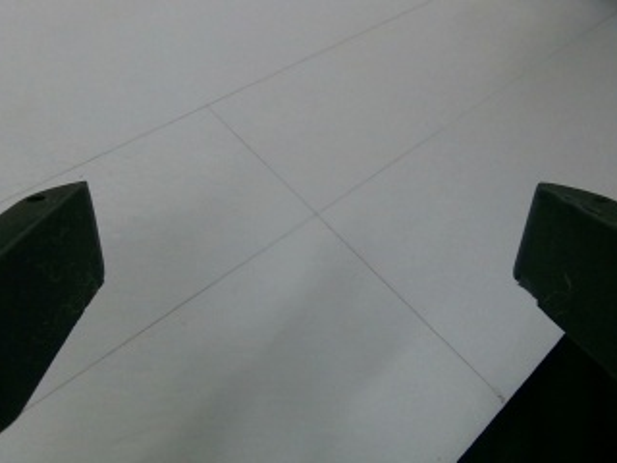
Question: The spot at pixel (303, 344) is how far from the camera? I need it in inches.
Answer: It's about 6.5 inches away.

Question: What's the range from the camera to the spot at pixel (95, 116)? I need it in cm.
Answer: It's about 21.7 centimetres away.

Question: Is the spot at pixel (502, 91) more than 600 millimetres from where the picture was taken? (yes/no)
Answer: No

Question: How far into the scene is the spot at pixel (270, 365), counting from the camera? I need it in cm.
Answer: 15.9 centimetres, roughly.

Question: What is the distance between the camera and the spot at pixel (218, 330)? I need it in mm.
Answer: Estimated at 164 millimetres.

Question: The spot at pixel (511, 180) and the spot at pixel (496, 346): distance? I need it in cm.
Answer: About 9.5 centimetres apart.

